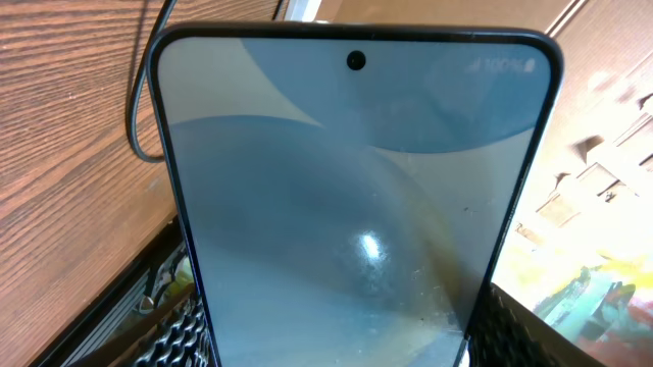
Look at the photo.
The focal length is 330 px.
the spot at column 68, row 307 depth from viewpoint: 10.7 inches
the spot at column 410, row 310 depth from viewpoint: 3.5 inches
the spot at column 422, row 132 depth from viewpoint: 2.5 inches
the spot at column 589, row 99 depth from viewpoint: 30.3 inches
the spot at column 630, row 102 depth from viewpoint: 29.8 inches
the spot at column 555, row 29 depth from viewpoint: 28.0 inches
the spot at column 79, row 172 distance to camera: 7.6 inches
distance from the spot at column 410, row 310 to the spot at column 589, row 99: 36.8 inches
